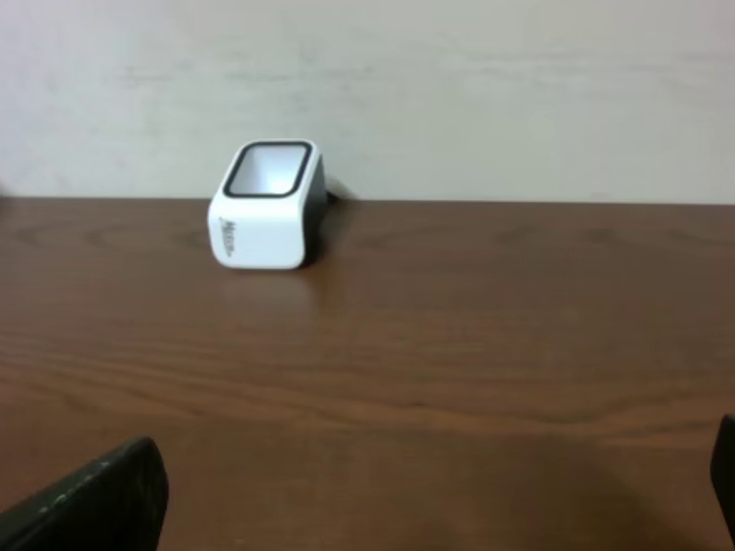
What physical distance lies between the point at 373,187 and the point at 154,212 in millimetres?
256

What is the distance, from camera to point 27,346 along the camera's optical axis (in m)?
0.442

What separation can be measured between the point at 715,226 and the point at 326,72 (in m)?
0.427

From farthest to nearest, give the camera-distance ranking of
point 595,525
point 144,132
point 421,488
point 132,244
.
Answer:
point 144,132
point 132,244
point 421,488
point 595,525

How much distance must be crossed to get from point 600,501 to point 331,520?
13.8 centimetres

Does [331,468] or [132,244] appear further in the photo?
[132,244]

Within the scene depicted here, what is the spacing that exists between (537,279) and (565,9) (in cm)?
25.9

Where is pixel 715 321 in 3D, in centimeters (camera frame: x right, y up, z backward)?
(26.3, -3.5, -38.2)

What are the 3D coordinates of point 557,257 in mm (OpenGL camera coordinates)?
(176, 16, -485)

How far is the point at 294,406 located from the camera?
1.158 ft

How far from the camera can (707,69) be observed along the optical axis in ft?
1.603

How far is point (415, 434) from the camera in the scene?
1.055ft

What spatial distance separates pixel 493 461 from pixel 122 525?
0.815ft

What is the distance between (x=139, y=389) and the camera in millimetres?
384

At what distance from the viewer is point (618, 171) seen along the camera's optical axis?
1.816 ft

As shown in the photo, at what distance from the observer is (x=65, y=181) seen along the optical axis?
0.708 m

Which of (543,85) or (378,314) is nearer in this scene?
(378,314)

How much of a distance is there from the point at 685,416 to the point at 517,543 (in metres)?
0.139

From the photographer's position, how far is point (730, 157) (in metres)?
0.523

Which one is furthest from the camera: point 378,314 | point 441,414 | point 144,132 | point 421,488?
point 144,132

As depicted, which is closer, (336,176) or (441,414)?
(441,414)

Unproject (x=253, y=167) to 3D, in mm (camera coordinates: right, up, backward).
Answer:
(-104, 100, -519)

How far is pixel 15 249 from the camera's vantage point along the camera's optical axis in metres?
0.602
